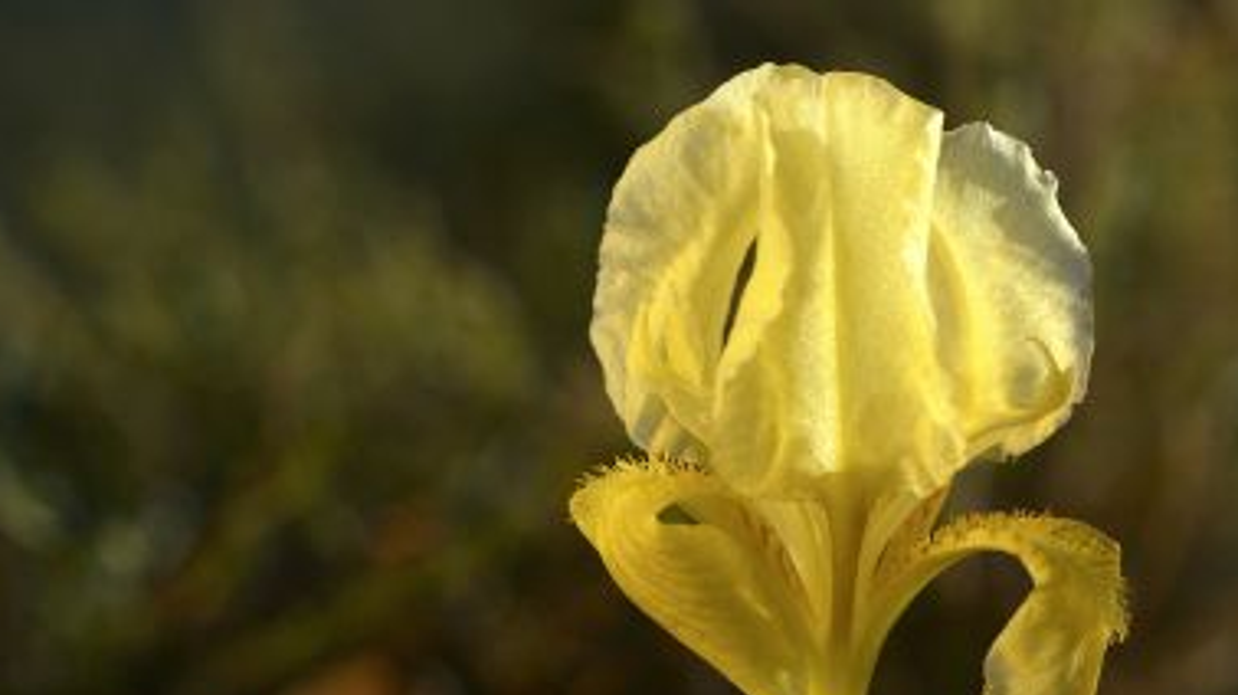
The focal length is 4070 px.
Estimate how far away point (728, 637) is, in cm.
37.8
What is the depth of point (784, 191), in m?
0.364
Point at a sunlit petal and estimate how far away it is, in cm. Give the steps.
Position in the image: (836, 299)
Endpoints: (817, 493), (849, 73)
Span in pixels = sqrt((849 - 817)^2 + (493 - 73)^2) = 421 px
Actual span: about 3.8 cm
Distance from the camera = focal length * actual span / span in pixels = 4070 * 3.8 / 421 = 36.7 cm
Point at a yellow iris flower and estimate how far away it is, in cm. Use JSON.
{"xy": [846, 434], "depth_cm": 36.5}
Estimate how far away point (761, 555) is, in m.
0.377
